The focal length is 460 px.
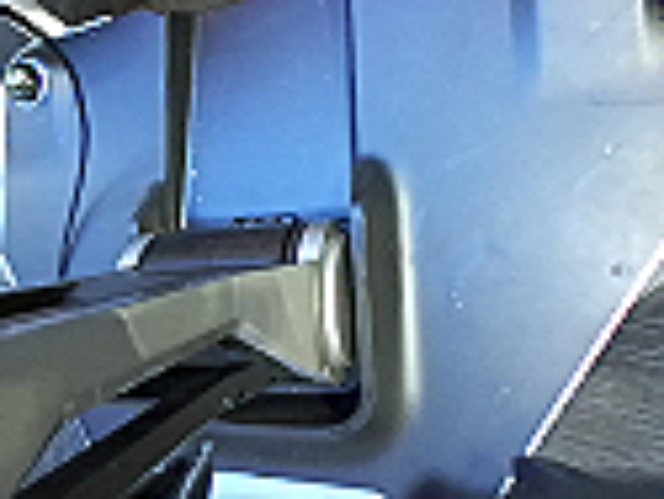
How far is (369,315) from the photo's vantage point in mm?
366

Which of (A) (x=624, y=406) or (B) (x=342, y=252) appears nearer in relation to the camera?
(B) (x=342, y=252)

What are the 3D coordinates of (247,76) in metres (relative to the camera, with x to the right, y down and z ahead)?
(-0.088, -0.178, 0.474)

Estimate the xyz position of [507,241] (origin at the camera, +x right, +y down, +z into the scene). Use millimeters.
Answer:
(132, -6, 368)

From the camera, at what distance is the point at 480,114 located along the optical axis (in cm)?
37.8

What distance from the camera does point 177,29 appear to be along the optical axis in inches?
18.73

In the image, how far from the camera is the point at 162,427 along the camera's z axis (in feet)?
0.60

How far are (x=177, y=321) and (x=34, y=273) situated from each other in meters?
0.40

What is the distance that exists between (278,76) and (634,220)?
12.90 inches

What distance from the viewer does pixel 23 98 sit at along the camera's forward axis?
19.27 inches

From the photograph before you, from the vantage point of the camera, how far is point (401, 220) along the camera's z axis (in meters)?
0.39

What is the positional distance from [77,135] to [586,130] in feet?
1.57

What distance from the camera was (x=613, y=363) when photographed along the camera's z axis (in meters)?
0.59

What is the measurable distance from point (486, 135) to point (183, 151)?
0.29 m

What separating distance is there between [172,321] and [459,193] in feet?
0.87

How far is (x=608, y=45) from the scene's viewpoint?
0.36 metres

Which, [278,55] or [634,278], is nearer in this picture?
[634,278]

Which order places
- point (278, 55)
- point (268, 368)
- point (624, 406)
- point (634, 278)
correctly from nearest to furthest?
1. point (268, 368)
2. point (634, 278)
3. point (278, 55)
4. point (624, 406)

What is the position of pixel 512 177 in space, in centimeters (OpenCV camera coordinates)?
(13.6, -5.5, 36.9)

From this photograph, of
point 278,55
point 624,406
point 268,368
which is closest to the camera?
point 268,368

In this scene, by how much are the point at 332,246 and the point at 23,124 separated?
1.359 ft

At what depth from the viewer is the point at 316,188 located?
1.433ft

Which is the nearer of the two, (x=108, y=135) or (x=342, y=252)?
(x=342, y=252)
